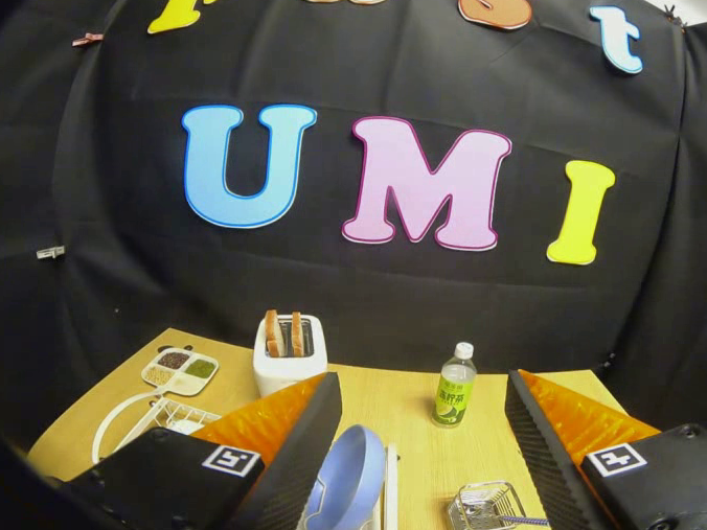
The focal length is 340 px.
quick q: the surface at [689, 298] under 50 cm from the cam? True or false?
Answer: False
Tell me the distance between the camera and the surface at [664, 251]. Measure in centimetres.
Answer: 70.4 cm
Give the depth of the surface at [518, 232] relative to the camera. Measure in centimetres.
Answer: 70.6 cm
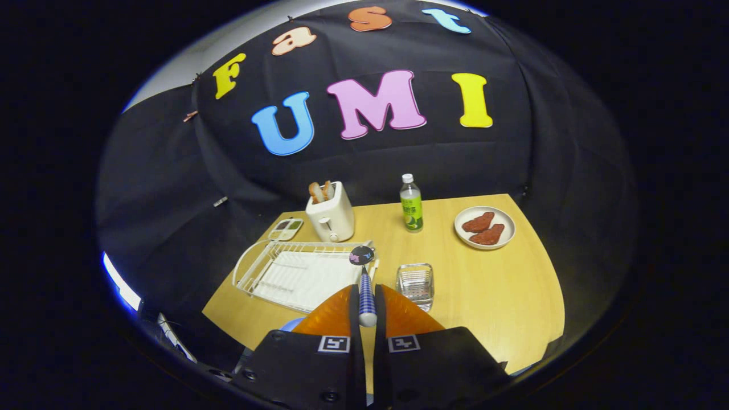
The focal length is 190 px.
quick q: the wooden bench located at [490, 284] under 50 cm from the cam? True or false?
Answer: True
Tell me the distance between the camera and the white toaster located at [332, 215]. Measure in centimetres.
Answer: 56.1 cm
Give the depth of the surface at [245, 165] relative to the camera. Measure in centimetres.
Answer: 80.7 cm
